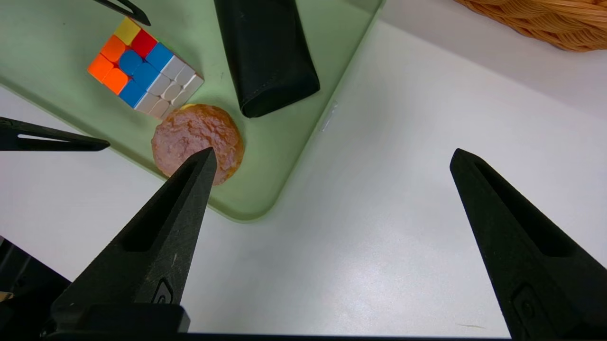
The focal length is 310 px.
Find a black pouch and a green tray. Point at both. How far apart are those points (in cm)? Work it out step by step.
Black pouch: at (275, 78), depth ~ 25.5 cm
Green tray: at (55, 31), depth ~ 31.9 cm
Gap in the image plane ~ 24.6 cm
Depth gap = 31.9 - 25.5 = 6.4 cm
Straight-line distance = sqrt(gap in the image plane**2 + depth gap**2) = sqrt(24.6**2 + 6.4**2) = 25.4 cm
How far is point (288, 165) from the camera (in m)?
0.285
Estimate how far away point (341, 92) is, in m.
0.284
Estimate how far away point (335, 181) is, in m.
0.281
